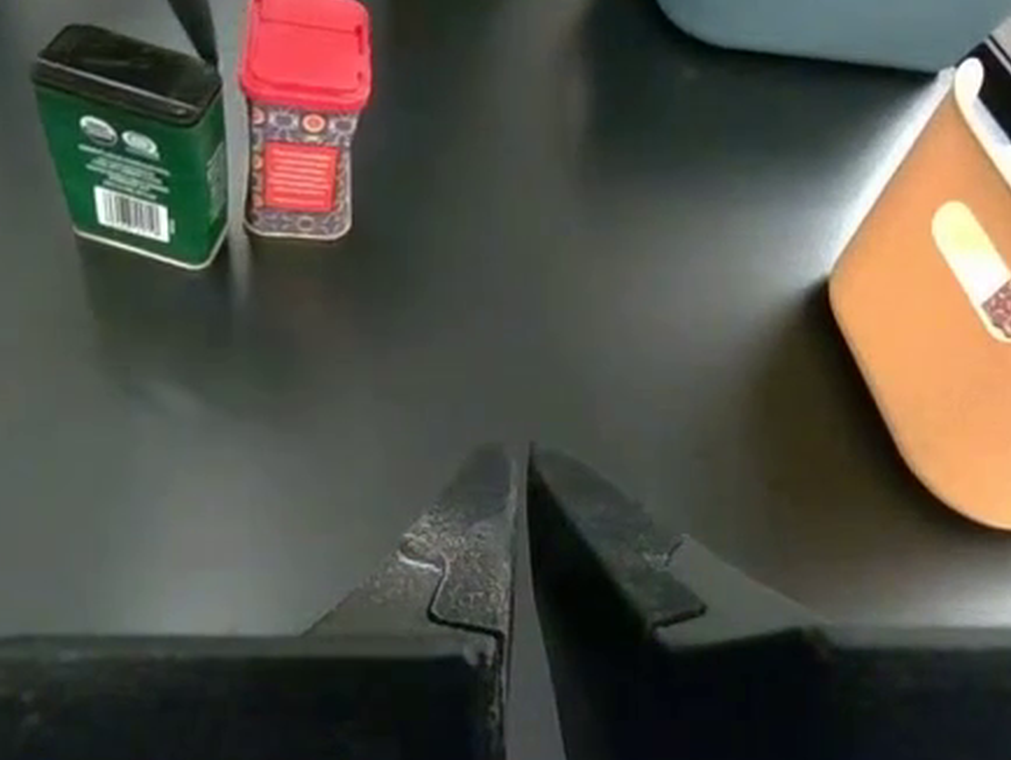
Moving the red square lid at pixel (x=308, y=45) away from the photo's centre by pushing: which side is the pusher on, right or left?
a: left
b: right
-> b
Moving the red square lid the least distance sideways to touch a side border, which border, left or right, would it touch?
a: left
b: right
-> a
